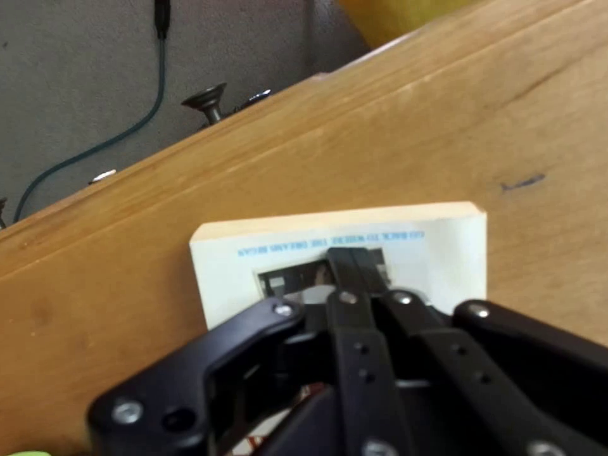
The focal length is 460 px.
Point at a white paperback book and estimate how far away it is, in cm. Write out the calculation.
Position in the image: (259, 255)
Edge pixels: (195, 273), (485, 255)
Span in the image = sqrt((485 - 195)^2 + (273 - 255)^2) = 291 px
Real span ≈ 10.6 cm
Distance = focal length * real span / span in the image = 460 * 10.6 / 291 = 16.8 cm
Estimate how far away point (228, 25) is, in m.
0.86
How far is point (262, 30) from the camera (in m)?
0.85
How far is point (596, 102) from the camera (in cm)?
15.7
